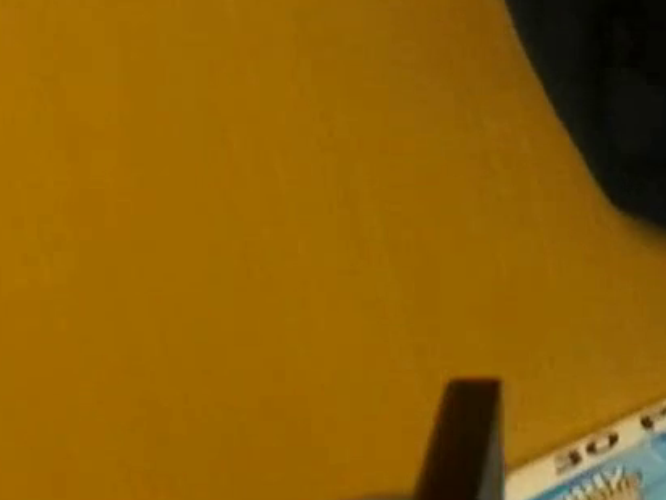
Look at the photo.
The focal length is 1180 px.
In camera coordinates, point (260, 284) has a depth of 0.531 metres.
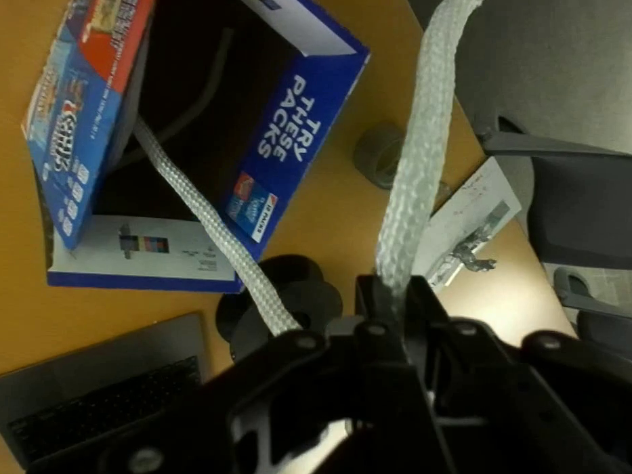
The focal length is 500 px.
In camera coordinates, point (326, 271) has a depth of 0.859 metres.
